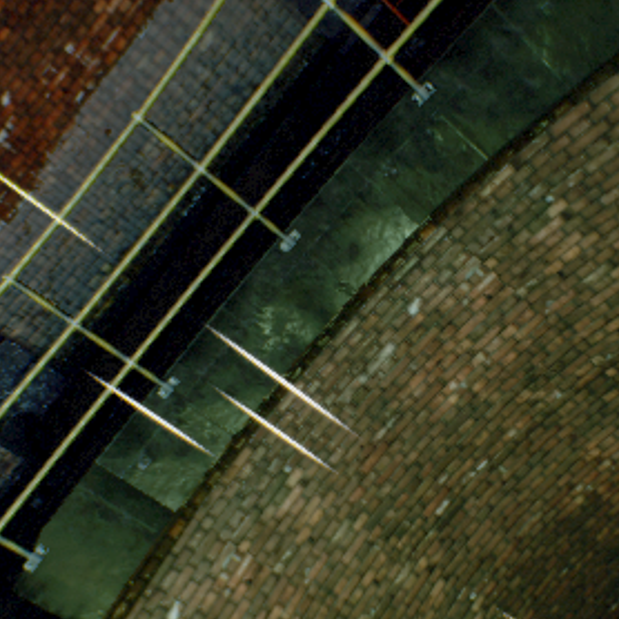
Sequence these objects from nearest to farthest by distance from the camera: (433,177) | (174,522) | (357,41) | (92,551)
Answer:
1. (433,177)
2. (92,551)
3. (174,522)
4. (357,41)

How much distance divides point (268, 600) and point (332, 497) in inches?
38.7

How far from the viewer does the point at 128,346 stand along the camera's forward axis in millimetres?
8378

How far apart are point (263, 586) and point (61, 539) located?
167 centimetres

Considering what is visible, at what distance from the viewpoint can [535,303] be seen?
5.58m

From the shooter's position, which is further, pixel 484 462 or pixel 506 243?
pixel 484 462

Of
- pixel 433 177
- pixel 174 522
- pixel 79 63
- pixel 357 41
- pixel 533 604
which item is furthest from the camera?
pixel 79 63

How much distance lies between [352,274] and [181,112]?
4055 millimetres

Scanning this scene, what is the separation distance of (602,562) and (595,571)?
12 centimetres

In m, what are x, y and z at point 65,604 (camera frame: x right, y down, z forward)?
(-1.63, 2.06, 5.19)

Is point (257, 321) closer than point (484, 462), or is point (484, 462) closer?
point (257, 321)

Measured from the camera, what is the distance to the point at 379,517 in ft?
20.4

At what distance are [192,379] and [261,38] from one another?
14.2 feet

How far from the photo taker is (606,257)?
17.0 feet

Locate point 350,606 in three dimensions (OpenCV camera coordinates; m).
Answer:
(0.40, 2.63, 6.17)

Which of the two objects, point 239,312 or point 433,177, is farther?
point 239,312

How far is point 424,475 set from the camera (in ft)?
20.4

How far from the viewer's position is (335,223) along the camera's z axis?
5245mm

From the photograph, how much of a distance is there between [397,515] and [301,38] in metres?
3.97

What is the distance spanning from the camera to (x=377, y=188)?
5.07 metres

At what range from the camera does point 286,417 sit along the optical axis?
602cm

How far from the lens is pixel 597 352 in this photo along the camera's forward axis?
5.66m

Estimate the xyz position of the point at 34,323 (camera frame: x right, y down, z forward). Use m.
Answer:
(-2.98, 0.20, 8.69)
